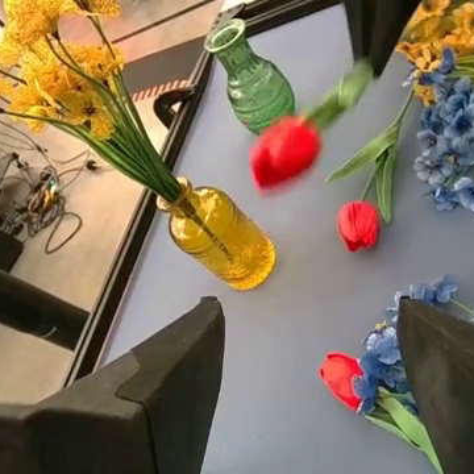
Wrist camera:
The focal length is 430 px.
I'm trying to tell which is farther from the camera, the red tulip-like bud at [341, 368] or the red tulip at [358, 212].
red tulip
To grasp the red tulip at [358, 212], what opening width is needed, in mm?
33
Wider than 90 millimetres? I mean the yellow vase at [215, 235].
no
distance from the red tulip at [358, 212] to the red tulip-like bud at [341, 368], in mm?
133
